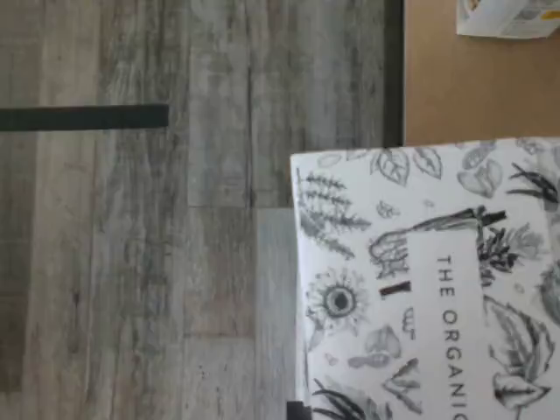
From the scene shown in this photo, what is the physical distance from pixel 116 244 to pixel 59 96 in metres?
0.125

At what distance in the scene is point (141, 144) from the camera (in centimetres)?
40.9

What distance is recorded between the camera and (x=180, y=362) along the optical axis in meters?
0.392

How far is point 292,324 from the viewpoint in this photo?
39.3cm

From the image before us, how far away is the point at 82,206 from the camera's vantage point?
40.6 cm

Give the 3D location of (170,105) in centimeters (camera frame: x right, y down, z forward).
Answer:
(-9.1, -8.9, 41.1)

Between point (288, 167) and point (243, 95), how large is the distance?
0.066 meters

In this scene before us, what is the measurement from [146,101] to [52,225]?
119 mm

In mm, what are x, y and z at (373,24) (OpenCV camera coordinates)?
(67, -152, 414)

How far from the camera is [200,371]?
391 mm

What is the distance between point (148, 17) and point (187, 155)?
0.376 ft

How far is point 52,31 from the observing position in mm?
421

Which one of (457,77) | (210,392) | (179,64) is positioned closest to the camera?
(457,77)

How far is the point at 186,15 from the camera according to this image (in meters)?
0.418

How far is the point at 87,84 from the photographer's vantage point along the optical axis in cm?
41.5

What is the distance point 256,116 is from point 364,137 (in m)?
0.085

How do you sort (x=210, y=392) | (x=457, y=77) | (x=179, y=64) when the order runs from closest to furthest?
(x=457, y=77), (x=210, y=392), (x=179, y=64)

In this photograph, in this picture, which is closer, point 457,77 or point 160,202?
point 457,77

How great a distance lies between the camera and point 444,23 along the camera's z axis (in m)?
0.336

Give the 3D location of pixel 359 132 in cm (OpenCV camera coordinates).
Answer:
(5.5, -6.7, 40.6)

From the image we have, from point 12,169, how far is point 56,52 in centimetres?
9.8

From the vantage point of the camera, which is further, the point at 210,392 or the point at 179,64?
the point at 179,64
